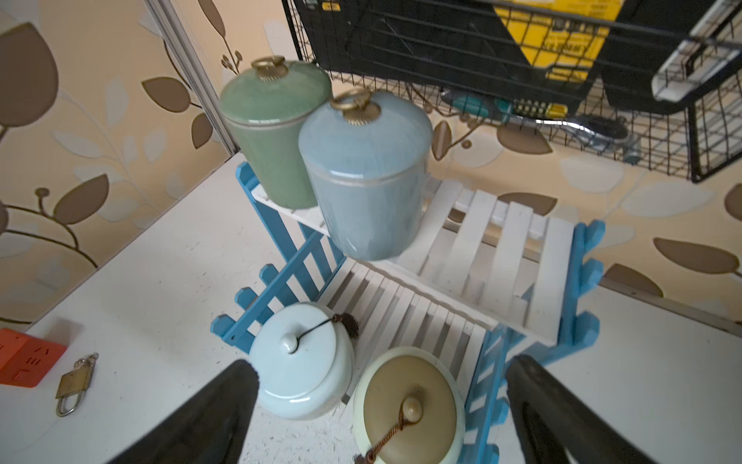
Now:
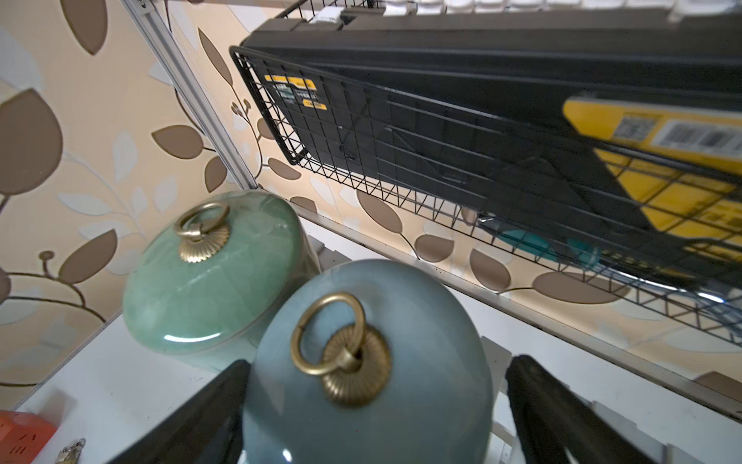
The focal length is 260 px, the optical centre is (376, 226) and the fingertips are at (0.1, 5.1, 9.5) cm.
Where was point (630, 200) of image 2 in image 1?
[515, 43]
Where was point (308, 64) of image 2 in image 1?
out of view
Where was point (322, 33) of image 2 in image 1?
out of view
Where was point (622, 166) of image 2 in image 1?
[507, 17]
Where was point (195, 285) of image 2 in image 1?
[273, 90]
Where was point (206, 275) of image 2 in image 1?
[278, 86]
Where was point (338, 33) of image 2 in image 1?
out of view
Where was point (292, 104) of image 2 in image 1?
[314, 10]
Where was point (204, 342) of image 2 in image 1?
[271, 123]
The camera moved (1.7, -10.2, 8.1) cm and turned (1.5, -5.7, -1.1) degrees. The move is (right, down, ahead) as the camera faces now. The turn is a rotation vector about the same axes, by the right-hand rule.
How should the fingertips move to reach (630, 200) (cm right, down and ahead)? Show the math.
In image 1: (515, 43)
Lens distortion: small, but non-square pixels can throw off triangulation
Estimated depth ≈ 9.8 cm
Right of the camera = (x − centre x) × depth ÷ focal length = (630 − 376) × 9.8 ÷ 260 = 9.6 cm
Down from the camera = (y − centre y) × depth ÷ focal length = (200 − 226) × 9.8 ÷ 260 = -1.0 cm
Offset = (right, down, depth) − fingertips = (9.6, -1.0, 9.8) − (0.1, 5.1, 9.5) = (9.5, -6.1, 0.3) cm
Is that point where the fingertips would close? no
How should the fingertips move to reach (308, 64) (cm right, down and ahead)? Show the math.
In image 1: out of view, so can't triangulate
Estimated depth ≈ 12.5 cm
Right of the camera ≈ -3.3 cm
Down from the camera ≈ -7.3 cm
Offset = (right, down, depth) − fingertips = (-3.3, -7.3, 12.5) − (0.1, 5.1, 9.5) = (-3.4, -12.4, 3.0) cm
Is that point where the fingertips would close? no
